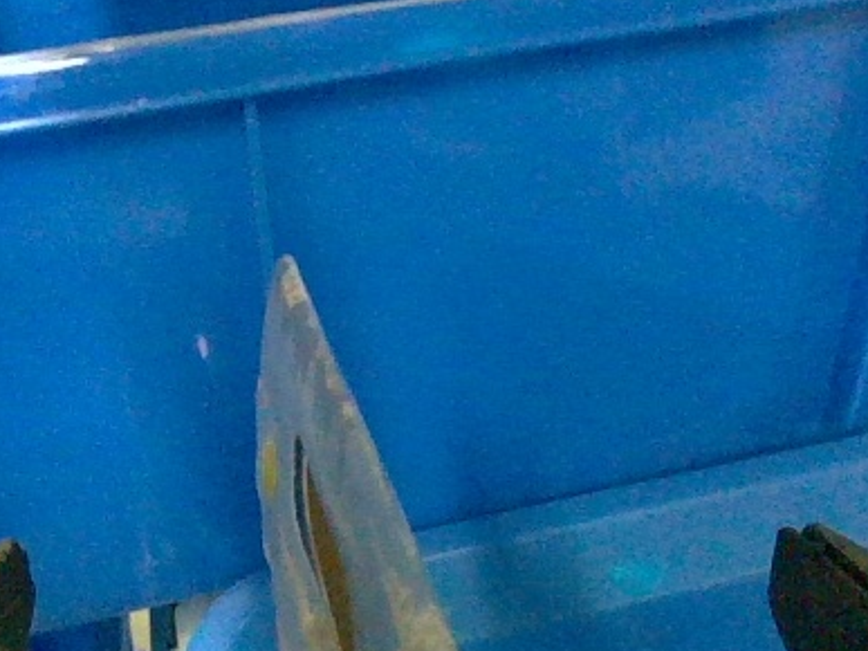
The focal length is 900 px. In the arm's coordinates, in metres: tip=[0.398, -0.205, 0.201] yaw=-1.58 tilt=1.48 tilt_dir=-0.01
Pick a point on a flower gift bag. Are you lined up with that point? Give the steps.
Flower gift bag: at (342, 571)
Spot straight below the gripper: (408, 566)
Error right in the picture ≈ -0.008 m
Error up in the picture ≈ 0.012 m
Picture right, in the arm's axes = (cos(yaw), sin(yaw)) = (cos(-1.58), sin(-1.58)) = (-0.009, -1.000)
Picture up, in the arm's axes = (-sin(yaw), cos(yaw)) = (1.000, -0.009)
Move = error right · picture right + error up · picture up = -0.008 · (-0.009, -1.000) + 0.012 · (1.000, -0.009) = (0.012, 0.008) m
Goal = tip + move = (0.398, -0.205) + (0.012, 0.008) = (0.410, -0.197) m
Distance to move = √(0.012² + 0.008²) = 0.014 m
Lined up (within 0.02 m)? 0.014 < 0.02, so yes
